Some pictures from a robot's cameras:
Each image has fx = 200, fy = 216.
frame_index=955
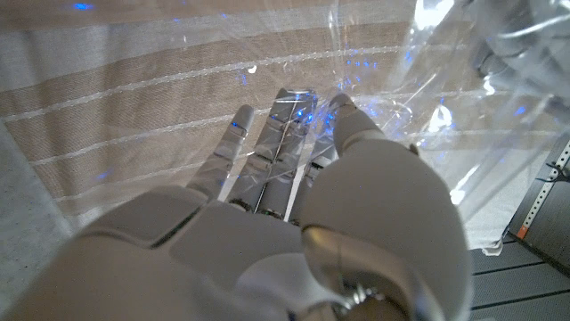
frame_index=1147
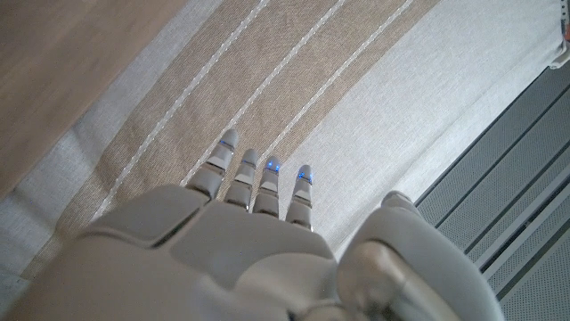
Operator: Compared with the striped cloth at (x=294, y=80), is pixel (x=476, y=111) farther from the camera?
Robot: Yep.
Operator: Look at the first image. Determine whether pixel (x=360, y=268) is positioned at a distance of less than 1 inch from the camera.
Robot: Nope.
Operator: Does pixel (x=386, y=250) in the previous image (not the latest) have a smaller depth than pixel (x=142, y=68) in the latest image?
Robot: Yep.
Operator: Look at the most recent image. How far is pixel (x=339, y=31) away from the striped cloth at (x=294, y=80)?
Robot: Approximately 5.7 inches.
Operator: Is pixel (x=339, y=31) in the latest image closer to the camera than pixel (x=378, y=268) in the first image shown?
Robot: Nope.
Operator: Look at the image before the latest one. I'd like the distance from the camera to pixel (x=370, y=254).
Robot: Approximately 1.9 inches.
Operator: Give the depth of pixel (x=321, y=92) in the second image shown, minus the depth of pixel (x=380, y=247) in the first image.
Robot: 17.1 inches.
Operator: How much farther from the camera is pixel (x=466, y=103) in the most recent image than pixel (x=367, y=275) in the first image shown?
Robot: 21.4 inches.
